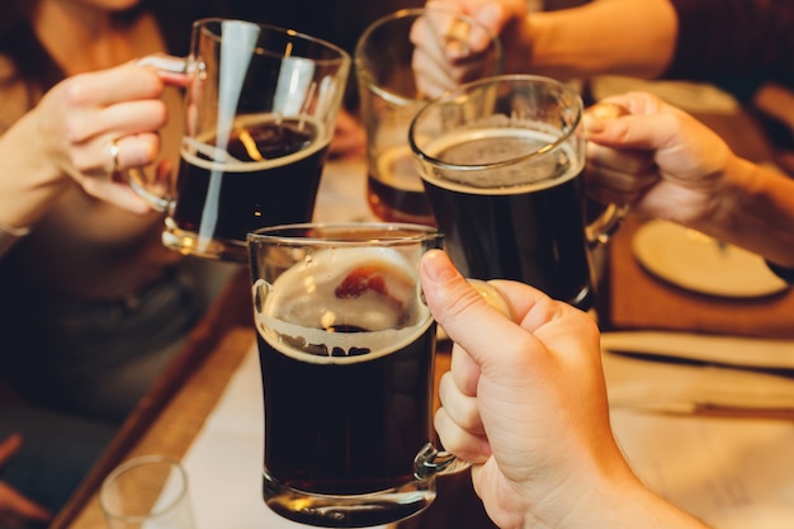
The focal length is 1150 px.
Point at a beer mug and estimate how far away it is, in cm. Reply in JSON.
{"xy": [345, 373], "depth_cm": 53.4}
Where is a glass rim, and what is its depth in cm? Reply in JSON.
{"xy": [340, 231], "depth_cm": 56.6}
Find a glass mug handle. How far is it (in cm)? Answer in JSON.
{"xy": [431, 453], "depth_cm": 56.4}
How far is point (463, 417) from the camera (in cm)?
55.1
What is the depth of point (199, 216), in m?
0.648
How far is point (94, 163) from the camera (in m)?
0.693
